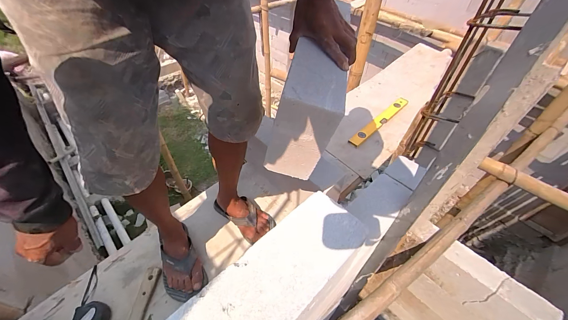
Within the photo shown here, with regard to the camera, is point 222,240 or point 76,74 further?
point 222,240

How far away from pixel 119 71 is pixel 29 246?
0.301 m

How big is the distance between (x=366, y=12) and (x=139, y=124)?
1.250 m

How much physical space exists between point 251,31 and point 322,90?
218 mm

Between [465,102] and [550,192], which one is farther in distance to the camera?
[550,192]

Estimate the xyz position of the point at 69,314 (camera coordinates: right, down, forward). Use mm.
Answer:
(-578, 415, 671)

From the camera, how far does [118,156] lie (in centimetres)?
41.5

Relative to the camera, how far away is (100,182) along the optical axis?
446 millimetres

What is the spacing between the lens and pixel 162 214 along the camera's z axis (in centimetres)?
68.5

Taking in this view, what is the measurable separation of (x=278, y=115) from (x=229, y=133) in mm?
221

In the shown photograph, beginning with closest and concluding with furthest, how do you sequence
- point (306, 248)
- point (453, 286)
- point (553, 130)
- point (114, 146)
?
1. point (306, 248)
2. point (114, 146)
3. point (453, 286)
4. point (553, 130)

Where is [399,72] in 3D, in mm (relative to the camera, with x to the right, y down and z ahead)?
(758, -575, 1634)

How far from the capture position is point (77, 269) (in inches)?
76.52

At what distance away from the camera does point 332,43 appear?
437 mm

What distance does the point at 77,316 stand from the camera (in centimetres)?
63.3

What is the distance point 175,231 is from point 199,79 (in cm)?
44.4

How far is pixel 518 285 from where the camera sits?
35.64 inches

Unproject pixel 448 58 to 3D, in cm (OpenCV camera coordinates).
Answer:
(113.8, -70.4, 172.6)

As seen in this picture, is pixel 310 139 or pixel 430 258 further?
pixel 430 258

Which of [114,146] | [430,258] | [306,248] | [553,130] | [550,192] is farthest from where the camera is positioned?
[553,130]

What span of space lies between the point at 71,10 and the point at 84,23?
1.7 centimetres

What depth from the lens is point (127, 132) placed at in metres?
0.414

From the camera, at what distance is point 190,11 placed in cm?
40.2
